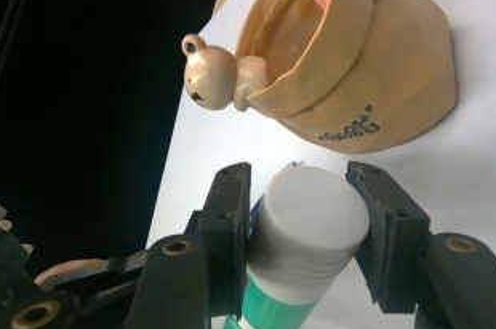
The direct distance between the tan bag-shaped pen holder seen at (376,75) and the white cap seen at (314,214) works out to 7.1 cm.
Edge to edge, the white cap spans 2.3 cm.
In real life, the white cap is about 3.4 cm long.
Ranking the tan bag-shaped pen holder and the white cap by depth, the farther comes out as the tan bag-shaped pen holder.
